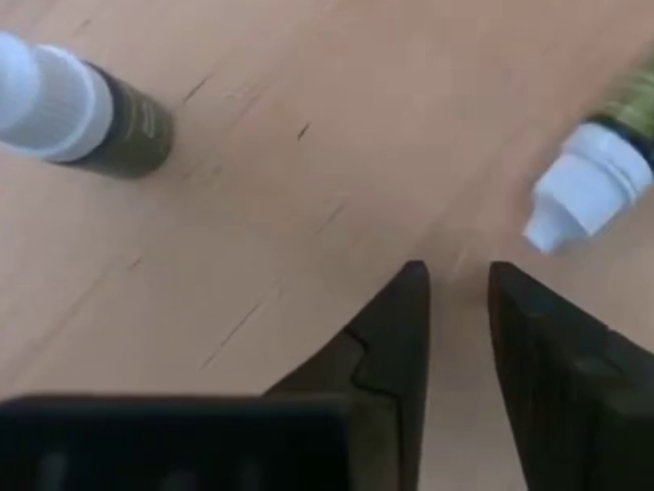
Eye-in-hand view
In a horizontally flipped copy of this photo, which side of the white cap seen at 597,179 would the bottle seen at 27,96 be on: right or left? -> right
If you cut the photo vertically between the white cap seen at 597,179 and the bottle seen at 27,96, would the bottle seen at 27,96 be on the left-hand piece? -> yes
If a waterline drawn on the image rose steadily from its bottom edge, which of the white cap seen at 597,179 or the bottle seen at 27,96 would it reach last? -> the bottle
